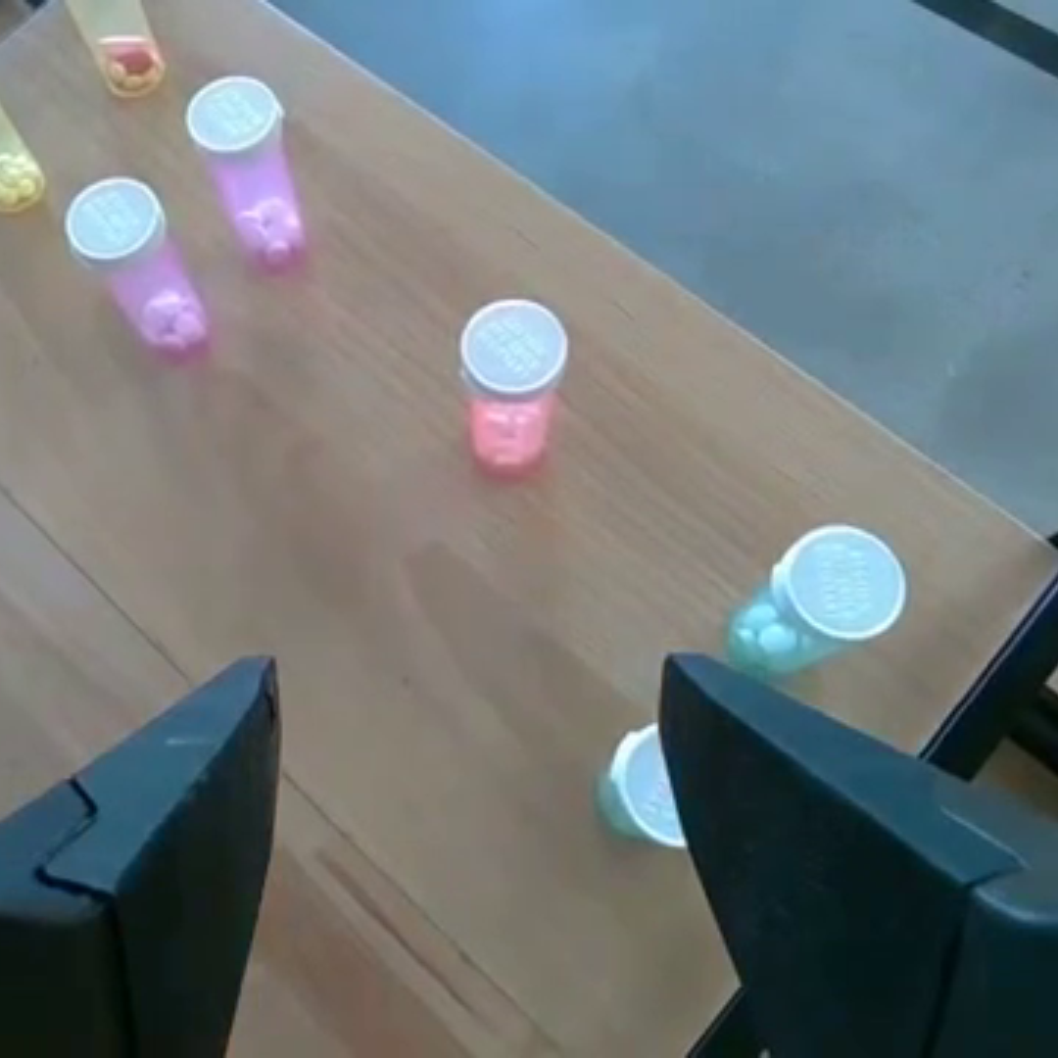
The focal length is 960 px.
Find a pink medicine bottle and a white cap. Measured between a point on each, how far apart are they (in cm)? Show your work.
Pink medicine bottle: pixel (509, 336), depth ≈ 23.8 cm
White cap: pixel (836, 583), depth ≈ 21.2 cm
Offset across the image ≈ 9.2 cm
Depth offset = 23.8 - 21.2 = 2.6 cm
Distance = sqrt(offset across the image^2 + depth offset^2) = sqrt(9.2^2 + 2.6^2) = 9.6 cm
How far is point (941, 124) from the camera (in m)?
1.437
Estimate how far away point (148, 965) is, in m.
0.064
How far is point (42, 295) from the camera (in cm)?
32.5
